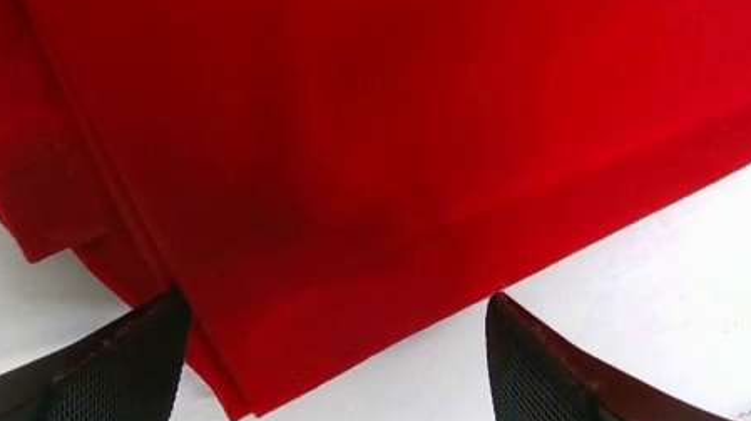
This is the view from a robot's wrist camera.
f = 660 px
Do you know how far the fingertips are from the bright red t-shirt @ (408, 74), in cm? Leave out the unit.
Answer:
5.3
